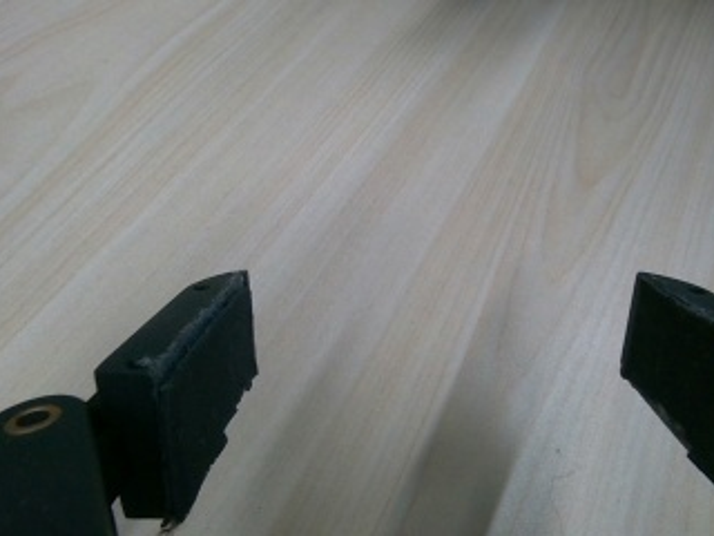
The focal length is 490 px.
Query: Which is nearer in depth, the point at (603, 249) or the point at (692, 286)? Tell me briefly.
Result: I'd say the point at (692, 286).
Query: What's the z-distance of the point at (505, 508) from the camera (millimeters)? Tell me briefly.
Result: Roughly 117 mm.
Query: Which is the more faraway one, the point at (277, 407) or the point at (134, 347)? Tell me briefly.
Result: The point at (277, 407) is farther.
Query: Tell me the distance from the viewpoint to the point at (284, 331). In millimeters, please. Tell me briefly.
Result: About 136 mm.
